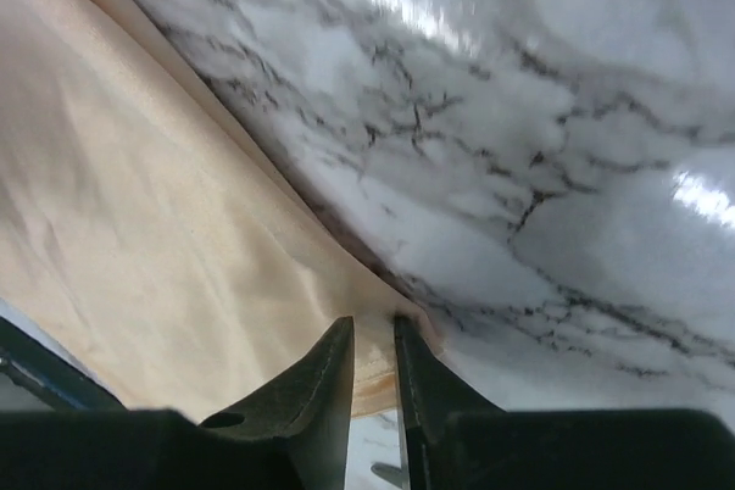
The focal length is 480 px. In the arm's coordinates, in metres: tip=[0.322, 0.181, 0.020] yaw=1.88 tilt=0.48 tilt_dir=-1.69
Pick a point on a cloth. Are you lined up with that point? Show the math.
Cloth: at (161, 250)
Where the gripper would land: (381, 318)
Error right in the image ≈ -0.094 m
Error up in the image ≈ -0.002 m
Image right, in the arm's axes = (cos(yaw), sin(yaw)) = (cos(1.88), sin(1.88)) = (-0.304, 0.953)
Image up, in the arm's axes = (-sin(yaw), cos(yaw)) = (-0.953, -0.304)
Move = error right × image right + error up × image up = -0.094 × (-0.304, 0.953) + (-0.002) × (-0.953, -0.304) = (0.030, -0.089) m
Target = tip + move = (0.322, 0.181) + (0.030, -0.089) = (0.352, 0.092) m
Distance to move = √(0.030² + (-0.089)²) = 0.094 m
Lined up (within 0.02 m)? 0.094 ≥ 0.02, so no
